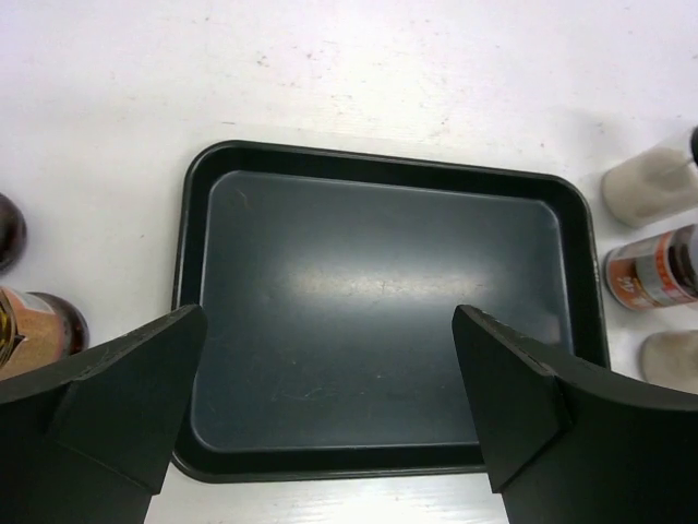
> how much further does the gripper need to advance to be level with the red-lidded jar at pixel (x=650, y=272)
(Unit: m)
The red-lidded jar at pixel (x=650, y=272) is 0.132 metres ahead.
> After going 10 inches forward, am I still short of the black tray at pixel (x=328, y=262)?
No
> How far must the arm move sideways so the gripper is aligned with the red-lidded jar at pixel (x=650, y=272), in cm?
Roughly 25.6 centimetres to the right for the red-lidded jar at pixel (x=650, y=272).
